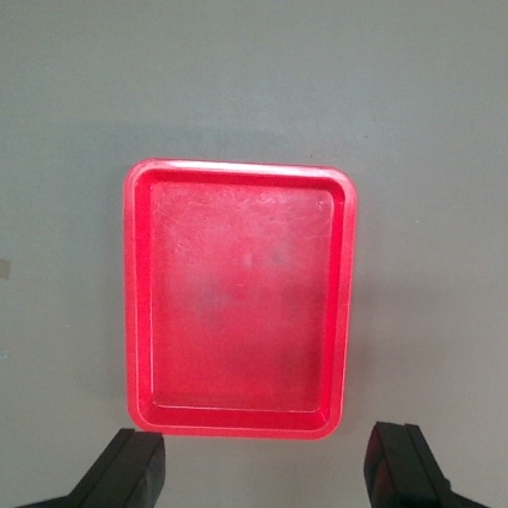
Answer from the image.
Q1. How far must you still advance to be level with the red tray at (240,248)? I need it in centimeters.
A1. Something like 41.0cm.

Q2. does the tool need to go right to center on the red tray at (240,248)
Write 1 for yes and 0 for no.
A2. 0

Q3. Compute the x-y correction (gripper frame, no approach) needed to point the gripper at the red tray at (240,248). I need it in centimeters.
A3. You'd move 5.5cm left and 6.2cm up.

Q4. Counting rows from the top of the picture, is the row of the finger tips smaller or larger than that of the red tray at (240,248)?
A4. The row number is larger for the finger tips.

